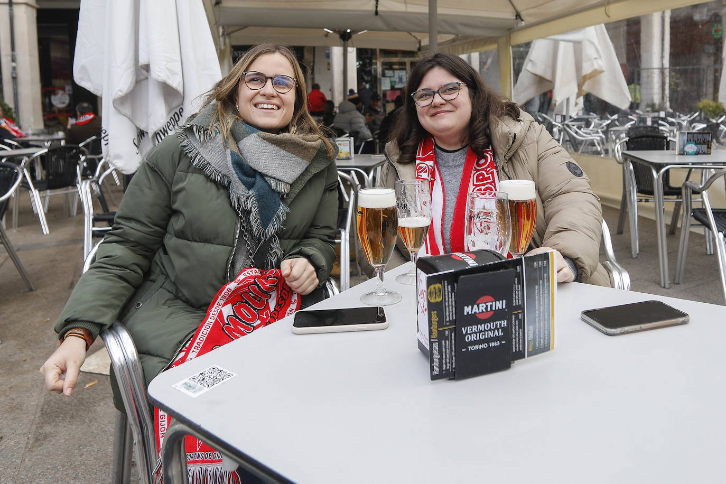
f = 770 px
The camera's distance to the martini napkin holder at column 484, row 311 comes out to 1.1 meters.
In this image, the depth of the wrinkled jacket sleeve at column 123, row 252 is roughly 1.7 meters.
The red and white scarf at column 468, row 184 is more remote from the camera than the pilsner glass of beer at column 378, row 237 by 0.5 meters.
The distance between the lens and the plaid fringed scarf at column 251, row 175 is 1.7 meters.
The camera's distance to the surface at column 195, row 376 comes out to 1.2 meters.
Relative to the camera, the surface at column 412, row 223 sits at a depth of 1.4 meters.
